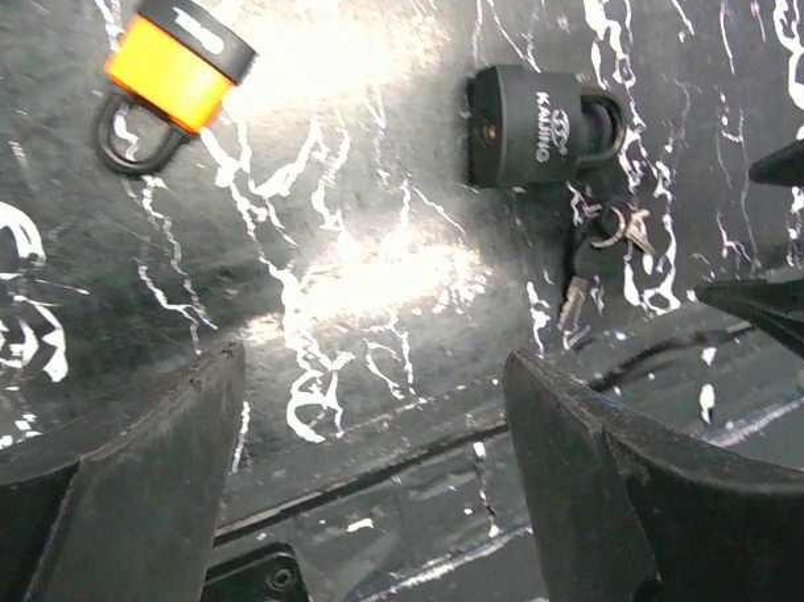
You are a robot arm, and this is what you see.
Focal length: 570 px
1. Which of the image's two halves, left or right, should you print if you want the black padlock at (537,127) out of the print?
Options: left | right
left
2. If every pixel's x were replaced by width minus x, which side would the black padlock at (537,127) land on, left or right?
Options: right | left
left
